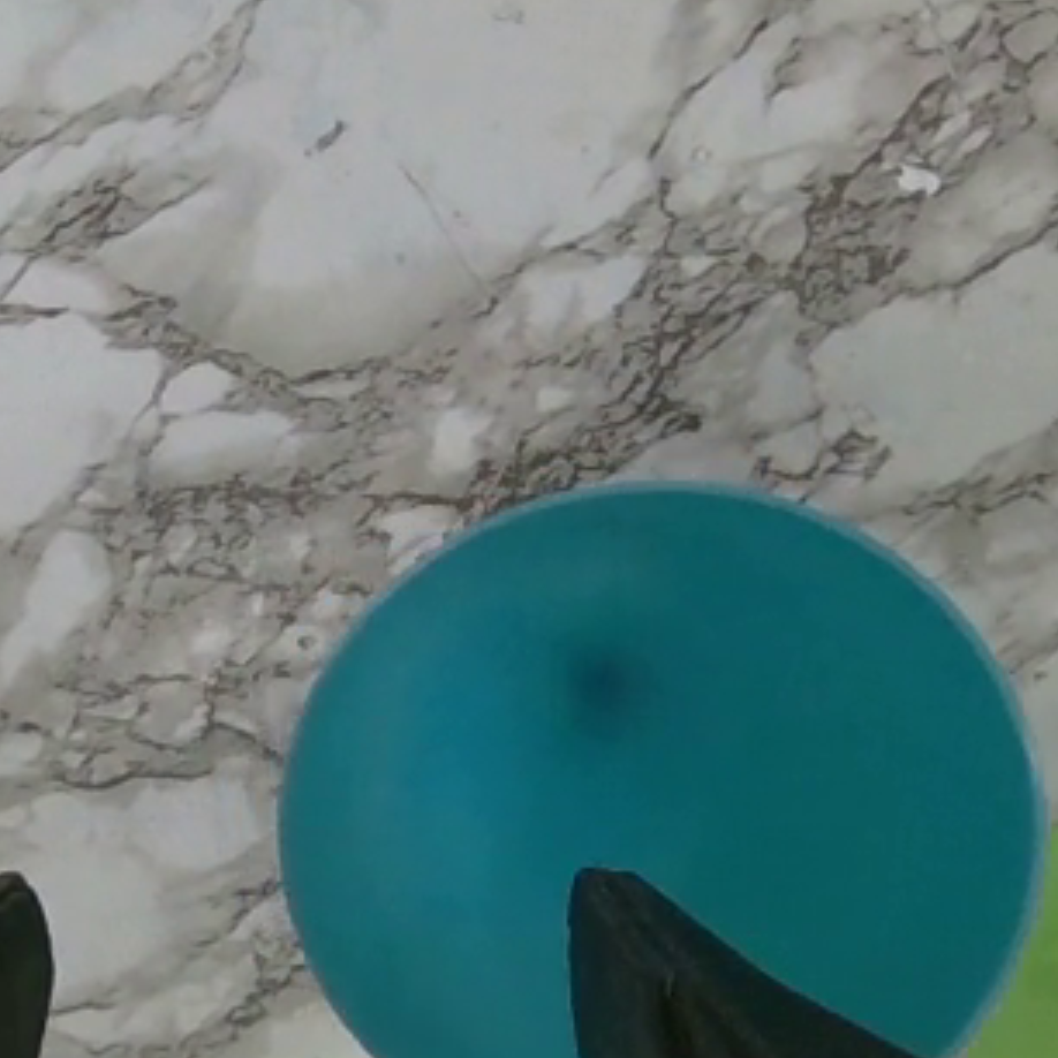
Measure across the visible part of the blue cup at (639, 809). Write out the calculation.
Actual size ≈ 8.3 cm
Opposite edges: (296, 914), (1011, 697)
Apparent size = √((1011 − 296)² + (914 − 697)²) = 747 px
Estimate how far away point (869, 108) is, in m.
0.286
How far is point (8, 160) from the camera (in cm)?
30.9
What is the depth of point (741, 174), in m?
0.292
